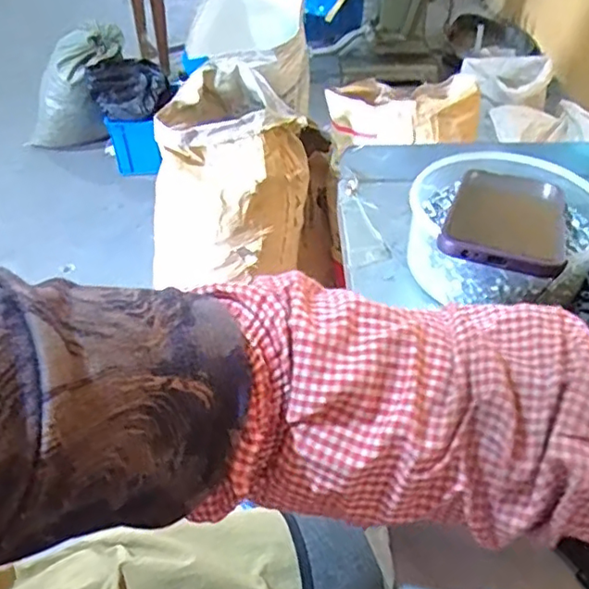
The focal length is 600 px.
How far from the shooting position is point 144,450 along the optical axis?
21.7cm

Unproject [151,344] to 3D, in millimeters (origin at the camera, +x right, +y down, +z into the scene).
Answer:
(-54, 19, 225)

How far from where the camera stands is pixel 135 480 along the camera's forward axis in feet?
0.722

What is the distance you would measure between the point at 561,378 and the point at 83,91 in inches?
89.60

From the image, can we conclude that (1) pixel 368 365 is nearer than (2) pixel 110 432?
No

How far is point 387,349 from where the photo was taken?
26.4 centimetres

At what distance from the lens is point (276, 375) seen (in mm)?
264

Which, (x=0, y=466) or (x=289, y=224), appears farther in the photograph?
(x=289, y=224)

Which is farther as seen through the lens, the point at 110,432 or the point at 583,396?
the point at 583,396

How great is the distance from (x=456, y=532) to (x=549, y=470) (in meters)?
0.112

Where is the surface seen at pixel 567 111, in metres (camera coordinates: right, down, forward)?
(0.958, -0.642, 2.096)

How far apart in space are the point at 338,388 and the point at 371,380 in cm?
1.5

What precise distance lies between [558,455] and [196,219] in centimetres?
108.0

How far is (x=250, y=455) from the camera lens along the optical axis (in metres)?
0.251

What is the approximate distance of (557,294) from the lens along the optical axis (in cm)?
44.8

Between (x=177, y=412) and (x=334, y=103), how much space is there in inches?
47.22

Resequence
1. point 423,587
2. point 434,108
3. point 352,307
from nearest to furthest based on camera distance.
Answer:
point 352,307 < point 423,587 < point 434,108

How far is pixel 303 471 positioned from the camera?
267 millimetres

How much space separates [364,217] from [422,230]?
9.6 cm

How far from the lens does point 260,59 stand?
1.435m

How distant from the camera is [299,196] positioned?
1296mm

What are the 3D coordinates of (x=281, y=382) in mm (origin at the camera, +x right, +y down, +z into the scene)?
(-6, 39, 266)

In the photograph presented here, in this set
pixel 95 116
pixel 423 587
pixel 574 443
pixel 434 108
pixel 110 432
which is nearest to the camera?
pixel 110 432
